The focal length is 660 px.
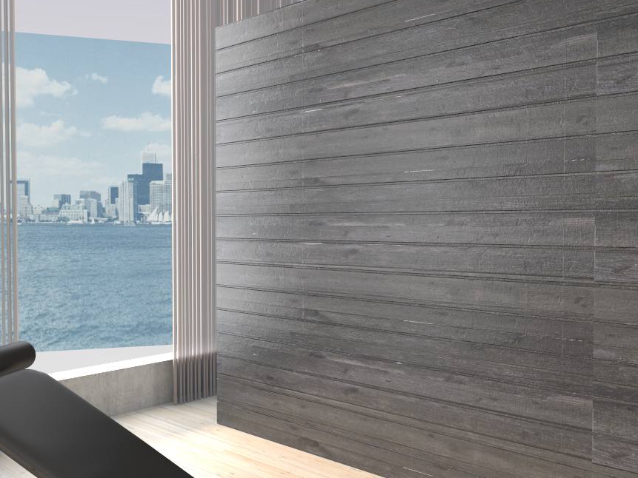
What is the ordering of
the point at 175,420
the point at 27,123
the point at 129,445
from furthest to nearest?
the point at 27,123 → the point at 175,420 → the point at 129,445

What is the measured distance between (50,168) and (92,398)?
2927cm

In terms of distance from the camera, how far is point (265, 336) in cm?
330

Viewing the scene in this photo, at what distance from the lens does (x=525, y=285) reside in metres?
2.39

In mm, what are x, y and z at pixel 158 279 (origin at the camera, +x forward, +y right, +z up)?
(31958, -7857, -1973)

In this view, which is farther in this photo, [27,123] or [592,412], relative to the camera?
[27,123]

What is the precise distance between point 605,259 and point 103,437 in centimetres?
166

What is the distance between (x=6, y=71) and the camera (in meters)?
3.14

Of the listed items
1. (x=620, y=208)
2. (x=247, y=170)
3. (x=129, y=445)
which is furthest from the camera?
(x=247, y=170)

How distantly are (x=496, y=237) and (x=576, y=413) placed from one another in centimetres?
67

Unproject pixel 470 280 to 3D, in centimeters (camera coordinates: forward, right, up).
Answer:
(254, 58, -16)

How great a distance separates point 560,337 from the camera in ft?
7.57

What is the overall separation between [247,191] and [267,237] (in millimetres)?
283

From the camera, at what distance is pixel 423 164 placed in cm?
267

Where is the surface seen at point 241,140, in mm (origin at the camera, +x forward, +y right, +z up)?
(3392, -399, 511)

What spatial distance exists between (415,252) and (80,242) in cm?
3041

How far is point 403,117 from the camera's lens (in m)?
2.73

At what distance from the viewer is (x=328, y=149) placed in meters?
3.00

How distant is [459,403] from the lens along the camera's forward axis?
2578mm

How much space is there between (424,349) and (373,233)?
1.76ft

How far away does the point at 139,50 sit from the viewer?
31420 millimetres

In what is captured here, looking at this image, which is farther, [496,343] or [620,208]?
[496,343]

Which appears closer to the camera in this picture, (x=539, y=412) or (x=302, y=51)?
(x=539, y=412)
